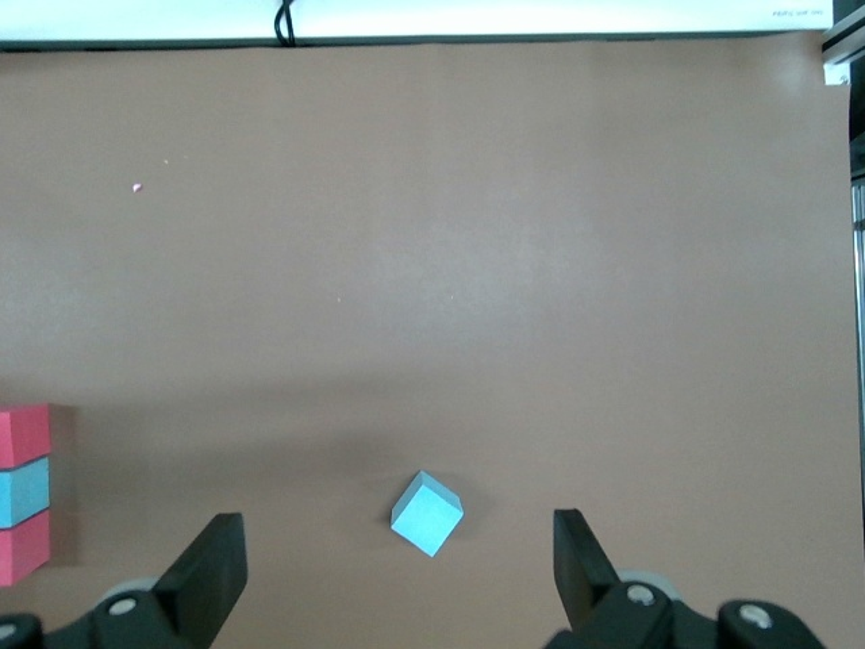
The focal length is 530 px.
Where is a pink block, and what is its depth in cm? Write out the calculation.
Location: (25, 436)
Edges: (22, 407), (25, 461)
Size in pixels = √((25 − 22)² + (461 − 407)²) = 54 px
Real size ≈ 6.0 cm
Distance from the camera = focal length × real size / size in pixels = 530 × 6.0 / 54 = 58.9 cm
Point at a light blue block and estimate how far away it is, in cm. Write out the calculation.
Location: (427, 513)
Edges: (402, 496), (451, 531)
Size in pixels = √((451 − 402)² + (531 − 496)²) = 60 px
Real size ≈ 6.7 cm
Distance from the camera = focal length × real size / size in pixels = 530 × 6.7 / 60 = 59.2 cm
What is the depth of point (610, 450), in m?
0.65
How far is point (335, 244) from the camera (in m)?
0.63
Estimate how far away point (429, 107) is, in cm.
63.6
